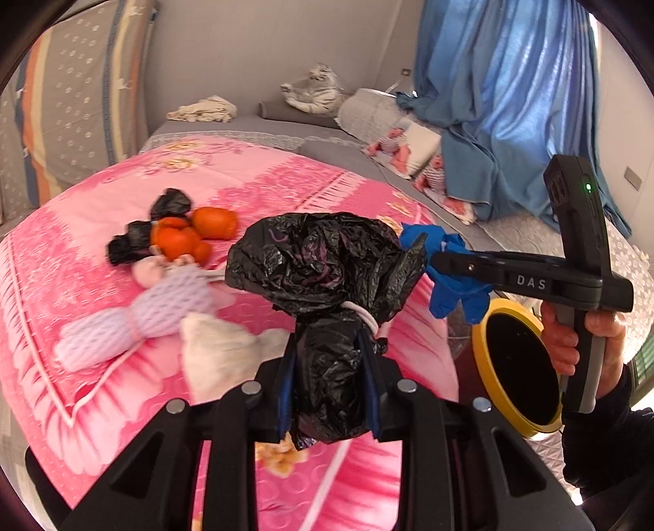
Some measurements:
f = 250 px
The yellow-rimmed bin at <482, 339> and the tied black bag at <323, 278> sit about 29.6 centimeters from each other.
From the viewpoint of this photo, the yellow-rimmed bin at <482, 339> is 30.0 centimeters away.
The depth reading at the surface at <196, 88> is 146.7 centimeters.
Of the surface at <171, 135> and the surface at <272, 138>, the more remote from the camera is the surface at <272, 138>.
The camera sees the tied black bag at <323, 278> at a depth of 12.4 centimeters.
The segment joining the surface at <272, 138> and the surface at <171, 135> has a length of 60.3 centimeters.
